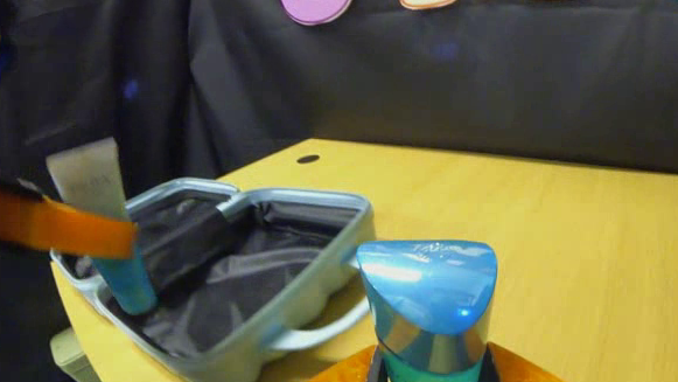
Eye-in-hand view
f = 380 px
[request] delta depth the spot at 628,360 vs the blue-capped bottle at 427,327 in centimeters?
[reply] Approximately 13.1 cm.
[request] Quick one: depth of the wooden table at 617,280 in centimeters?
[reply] Approximately 31.9 cm.
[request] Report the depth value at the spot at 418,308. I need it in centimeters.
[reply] Approximately 9.6 cm.
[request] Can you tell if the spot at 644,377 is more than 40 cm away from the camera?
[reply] No.
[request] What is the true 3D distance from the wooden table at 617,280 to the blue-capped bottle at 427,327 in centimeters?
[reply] Approximately 36.6 cm.
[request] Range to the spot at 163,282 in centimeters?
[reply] Approximately 43.5 cm.
